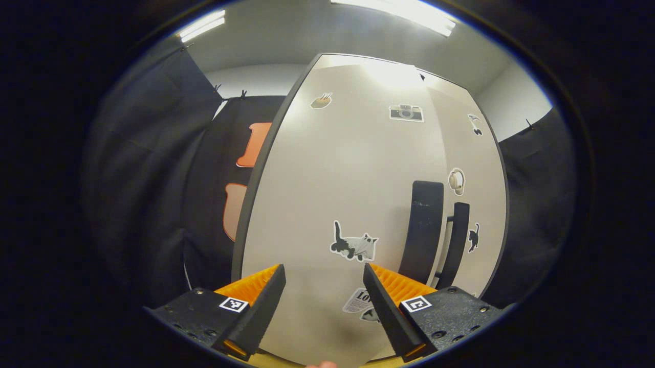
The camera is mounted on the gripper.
**Is the surface at column 232, row 156 nearer than 400 millimeters to the camera or not?**
No

**How far is the surface at column 201, row 199 located from the surface at column 216, row 208 (millimeters)?**
Approx. 98 millimeters

**What's the distance from my viewpoint to the surface at column 247, row 139 (millimeters)?**
Approx. 728 millimeters

